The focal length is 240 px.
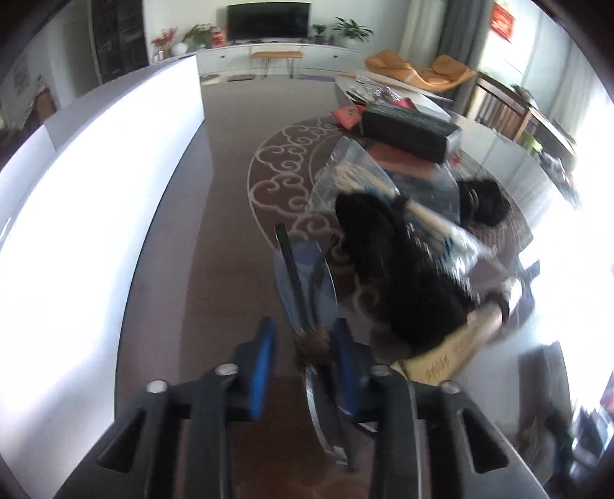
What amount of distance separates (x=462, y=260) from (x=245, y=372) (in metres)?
0.151

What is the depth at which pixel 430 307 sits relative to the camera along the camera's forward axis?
0.116 meters

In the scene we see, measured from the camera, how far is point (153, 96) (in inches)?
5.21

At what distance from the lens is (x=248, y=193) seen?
0.193m

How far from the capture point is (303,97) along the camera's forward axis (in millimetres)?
325

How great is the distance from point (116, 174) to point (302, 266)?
0.145m

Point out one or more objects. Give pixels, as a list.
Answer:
- clear packet (350, 174)

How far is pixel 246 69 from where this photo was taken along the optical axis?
1.805 metres

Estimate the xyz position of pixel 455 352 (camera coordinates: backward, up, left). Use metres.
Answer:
(-0.117, -0.052, -0.095)

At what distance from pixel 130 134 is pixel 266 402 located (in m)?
0.201

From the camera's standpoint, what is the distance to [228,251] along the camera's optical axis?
0.164 m

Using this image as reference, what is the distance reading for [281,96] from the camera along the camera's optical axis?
1.052 ft

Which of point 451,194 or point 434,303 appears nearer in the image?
point 434,303

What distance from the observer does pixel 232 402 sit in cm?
6.5

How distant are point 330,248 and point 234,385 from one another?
117 mm

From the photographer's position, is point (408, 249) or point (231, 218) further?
point (231, 218)

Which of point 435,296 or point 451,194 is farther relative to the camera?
point 451,194

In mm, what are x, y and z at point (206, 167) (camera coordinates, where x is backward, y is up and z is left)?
(-211, 100, 95)
